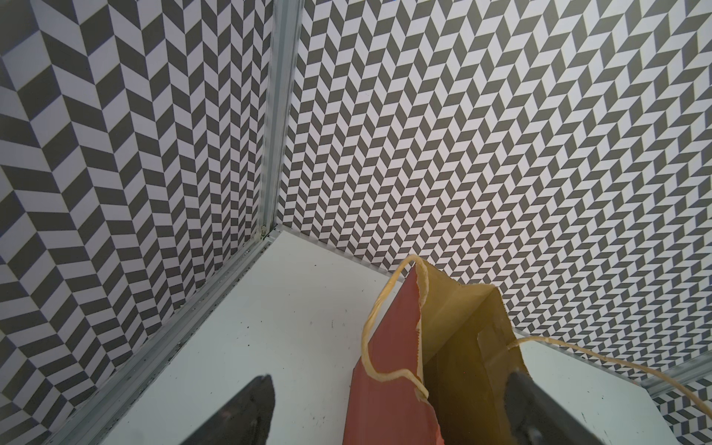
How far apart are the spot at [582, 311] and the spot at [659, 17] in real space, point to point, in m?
0.535 m.

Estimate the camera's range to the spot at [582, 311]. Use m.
0.593 m.

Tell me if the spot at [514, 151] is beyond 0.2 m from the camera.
Yep.

